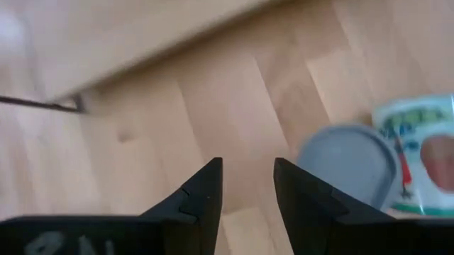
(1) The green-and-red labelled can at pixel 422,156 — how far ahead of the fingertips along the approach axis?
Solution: Around 5.2 centimeters forward.
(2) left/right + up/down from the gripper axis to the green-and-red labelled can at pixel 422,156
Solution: Go 13.1 centimeters right and 2.1 centimeters down.
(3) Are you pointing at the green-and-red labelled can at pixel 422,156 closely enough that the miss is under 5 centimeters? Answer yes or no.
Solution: No
